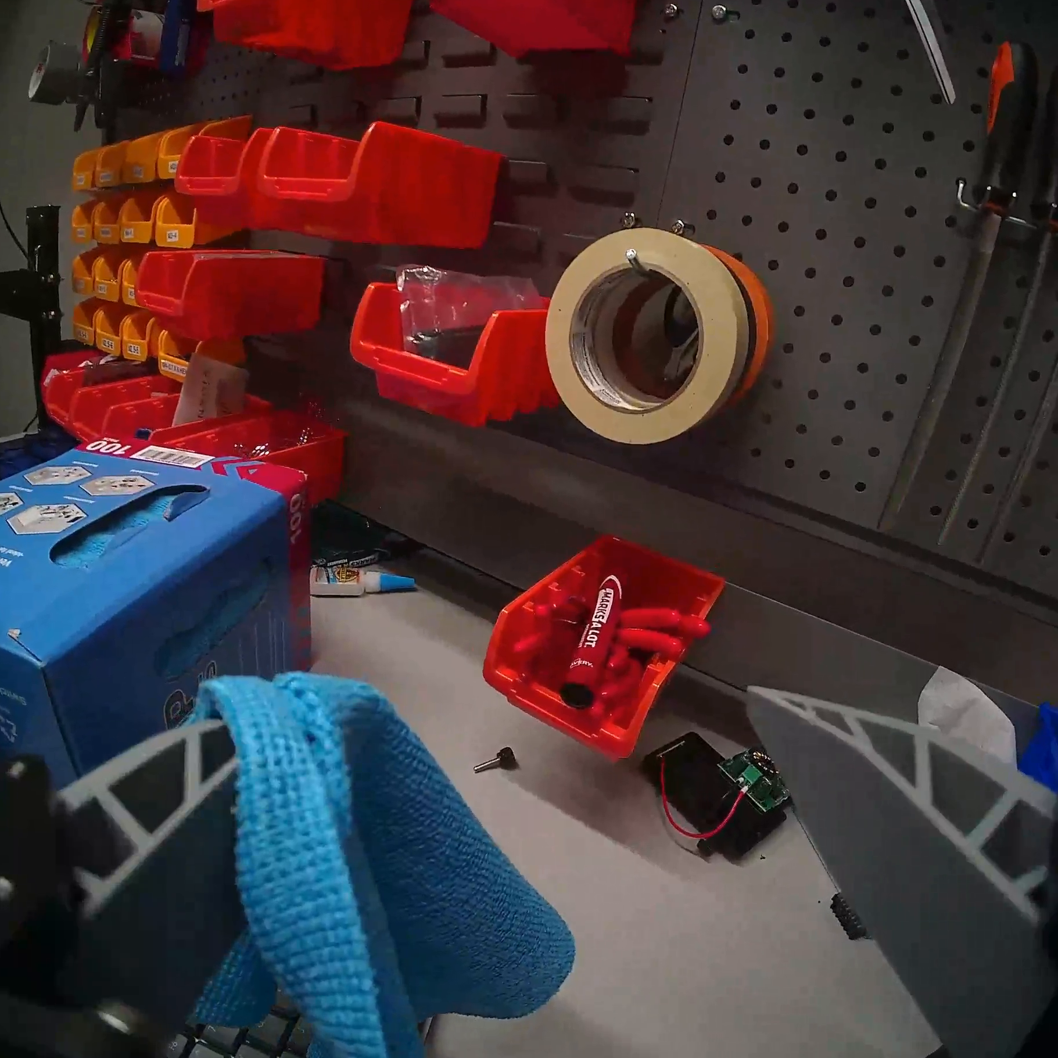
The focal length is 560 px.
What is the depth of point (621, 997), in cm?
28.5
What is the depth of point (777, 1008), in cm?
28.7
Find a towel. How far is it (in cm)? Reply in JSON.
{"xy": [336, 763], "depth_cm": 7.6}
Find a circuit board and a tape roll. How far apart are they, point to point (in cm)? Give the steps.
Circuit board: at (755, 771), depth: about 37.8 cm
Tape roll: at (620, 375), depth: about 36.9 cm
Gap in the image plane: about 28.5 cm
Depth gap = 37.8 - 36.9 = 0.9 cm
Total distance = sqrt(gap in the image plane^2 + depth gap^2) = sqrt(28.5^2 + 0.9^2) = 28.5 cm
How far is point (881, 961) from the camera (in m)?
0.317
